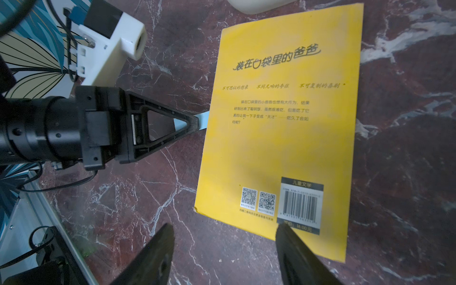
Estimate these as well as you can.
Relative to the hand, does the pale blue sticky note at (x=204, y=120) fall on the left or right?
Left, judging by the image.
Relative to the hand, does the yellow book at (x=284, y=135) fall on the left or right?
Right, judging by the image.
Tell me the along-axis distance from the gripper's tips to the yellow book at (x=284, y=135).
Around 7.7 cm forward.
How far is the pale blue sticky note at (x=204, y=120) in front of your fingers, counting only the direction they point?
Estimated 13.2 cm.
